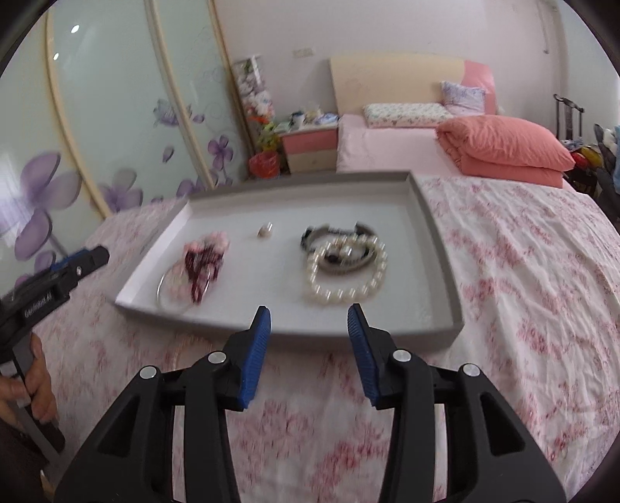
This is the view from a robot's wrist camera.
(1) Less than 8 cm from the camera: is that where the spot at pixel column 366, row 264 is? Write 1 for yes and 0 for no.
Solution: 0
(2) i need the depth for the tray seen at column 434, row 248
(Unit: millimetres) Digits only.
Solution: 182
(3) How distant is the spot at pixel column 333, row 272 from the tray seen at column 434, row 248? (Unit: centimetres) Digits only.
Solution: 9.0
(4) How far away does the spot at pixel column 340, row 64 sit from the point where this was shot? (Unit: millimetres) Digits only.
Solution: 1496
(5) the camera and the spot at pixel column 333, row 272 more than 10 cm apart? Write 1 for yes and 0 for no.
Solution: 1
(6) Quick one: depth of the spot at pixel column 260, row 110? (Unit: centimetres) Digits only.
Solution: 173.3
